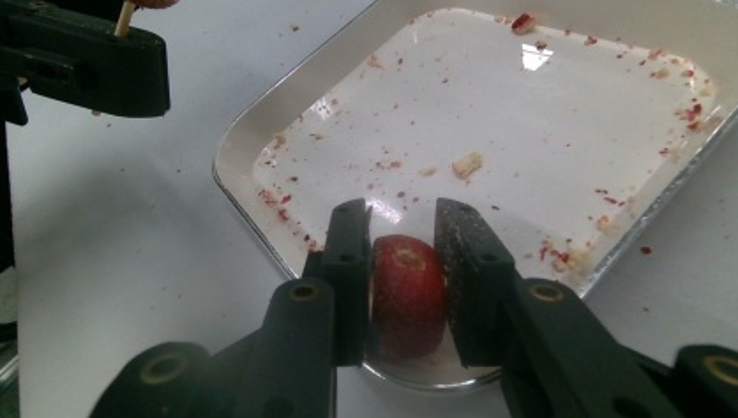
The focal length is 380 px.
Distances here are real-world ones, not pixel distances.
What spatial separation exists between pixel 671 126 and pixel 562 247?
52 millimetres

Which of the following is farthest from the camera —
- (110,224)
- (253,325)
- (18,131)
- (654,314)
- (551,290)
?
(18,131)

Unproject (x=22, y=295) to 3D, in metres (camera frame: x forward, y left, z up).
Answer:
(0.189, 0.173, -0.043)

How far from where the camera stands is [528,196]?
0.389 ft

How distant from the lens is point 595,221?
0.107m

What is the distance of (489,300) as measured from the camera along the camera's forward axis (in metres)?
0.069

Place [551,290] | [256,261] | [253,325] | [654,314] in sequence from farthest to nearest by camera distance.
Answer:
1. [256,261]
2. [253,325]
3. [654,314]
4. [551,290]

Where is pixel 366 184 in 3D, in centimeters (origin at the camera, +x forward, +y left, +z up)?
(14.5, 0.1, 0.9)

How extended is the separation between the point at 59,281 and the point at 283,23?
7.73 inches

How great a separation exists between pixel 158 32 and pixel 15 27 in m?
0.257

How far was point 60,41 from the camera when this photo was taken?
0.353 feet

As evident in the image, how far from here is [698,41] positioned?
0.393ft

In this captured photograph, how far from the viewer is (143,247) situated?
0.576 feet

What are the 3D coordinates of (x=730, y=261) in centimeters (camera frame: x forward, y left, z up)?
(9.3, -8.8, -1.3)

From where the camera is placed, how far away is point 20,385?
0.508 feet

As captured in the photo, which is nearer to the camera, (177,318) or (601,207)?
(601,207)

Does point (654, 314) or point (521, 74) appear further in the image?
point (521, 74)

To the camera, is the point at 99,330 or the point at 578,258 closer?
the point at 578,258

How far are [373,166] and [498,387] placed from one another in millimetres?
87

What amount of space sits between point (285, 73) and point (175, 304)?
13.6cm

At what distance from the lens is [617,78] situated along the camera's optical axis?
0.429 feet

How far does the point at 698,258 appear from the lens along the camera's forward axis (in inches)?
3.78
